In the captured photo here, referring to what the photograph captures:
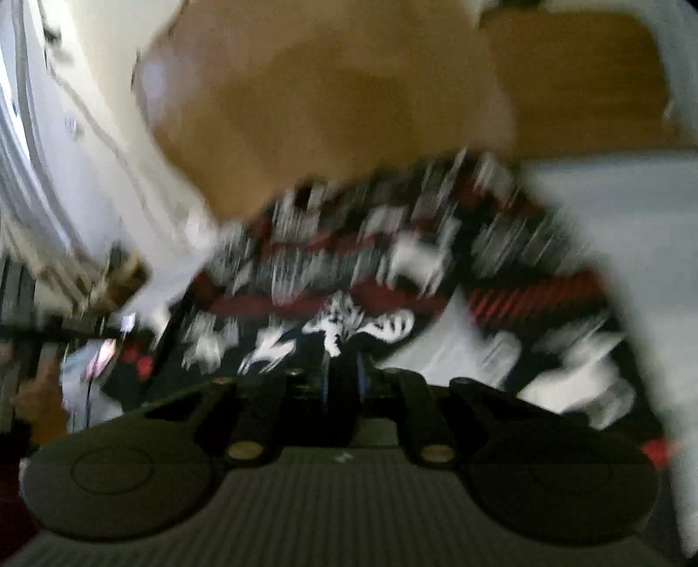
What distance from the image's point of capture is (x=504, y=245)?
1.000 feet

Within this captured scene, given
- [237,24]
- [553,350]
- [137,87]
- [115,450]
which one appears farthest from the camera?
[137,87]

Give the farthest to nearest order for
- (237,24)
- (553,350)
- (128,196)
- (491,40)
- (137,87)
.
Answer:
1. (128,196)
2. (137,87)
3. (237,24)
4. (491,40)
5. (553,350)

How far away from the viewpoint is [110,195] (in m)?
0.803

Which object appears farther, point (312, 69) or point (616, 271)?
point (312, 69)

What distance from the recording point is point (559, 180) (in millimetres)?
359

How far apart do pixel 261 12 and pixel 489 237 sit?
594 mm

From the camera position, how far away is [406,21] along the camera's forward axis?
1.311ft

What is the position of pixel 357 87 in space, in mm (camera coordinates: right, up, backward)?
(26, 355, -508)

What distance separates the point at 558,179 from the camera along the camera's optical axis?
36.1cm

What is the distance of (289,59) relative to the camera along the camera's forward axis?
0.514 m

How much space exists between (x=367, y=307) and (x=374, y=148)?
371 mm

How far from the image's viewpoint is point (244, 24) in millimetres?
483

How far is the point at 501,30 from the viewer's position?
349mm

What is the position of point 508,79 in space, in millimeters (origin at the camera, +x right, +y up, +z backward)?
(263, 328, -395)

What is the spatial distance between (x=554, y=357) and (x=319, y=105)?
57.4cm

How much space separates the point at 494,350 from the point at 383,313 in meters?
0.119

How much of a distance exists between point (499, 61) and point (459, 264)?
36.6 cm

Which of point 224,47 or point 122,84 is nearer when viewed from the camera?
point 224,47

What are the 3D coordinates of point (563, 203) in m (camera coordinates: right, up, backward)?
(0.262, 0.096, -0.314)

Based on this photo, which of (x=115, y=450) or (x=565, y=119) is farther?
(x=565, y=119)

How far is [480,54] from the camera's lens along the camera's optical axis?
0.389 m

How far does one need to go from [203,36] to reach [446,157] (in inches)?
23.70
